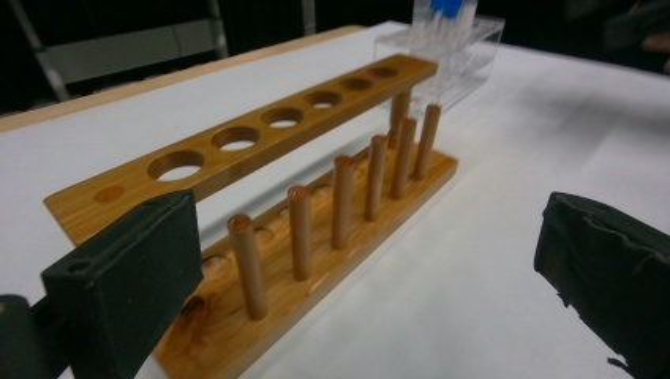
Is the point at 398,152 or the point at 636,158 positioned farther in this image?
the point at 636,158

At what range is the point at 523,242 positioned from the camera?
0.23 m

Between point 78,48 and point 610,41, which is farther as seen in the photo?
point 78,48

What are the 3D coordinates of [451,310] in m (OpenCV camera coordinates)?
(0.063, 0.065, 0.185)

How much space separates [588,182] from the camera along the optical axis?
0.28m

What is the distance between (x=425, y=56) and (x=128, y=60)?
1680 mm

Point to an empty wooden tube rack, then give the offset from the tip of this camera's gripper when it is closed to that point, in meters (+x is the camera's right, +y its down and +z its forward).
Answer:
(301, 236), offset (-0.025, 0.014, 0.048)

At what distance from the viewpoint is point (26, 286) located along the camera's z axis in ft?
0.64

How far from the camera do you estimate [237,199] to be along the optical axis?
25.8 centimetres

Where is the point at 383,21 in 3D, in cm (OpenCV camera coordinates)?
(19.8, -69.3, 140.4)

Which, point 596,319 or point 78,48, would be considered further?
point 78,48

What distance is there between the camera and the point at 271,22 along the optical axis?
2.41 m

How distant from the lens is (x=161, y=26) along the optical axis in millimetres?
1633

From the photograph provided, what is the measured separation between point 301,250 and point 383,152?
0.223ft

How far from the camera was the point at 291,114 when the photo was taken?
7.30 inches

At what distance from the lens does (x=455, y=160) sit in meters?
0.28

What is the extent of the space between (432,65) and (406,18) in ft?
4.21

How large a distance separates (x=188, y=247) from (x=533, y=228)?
0.23m
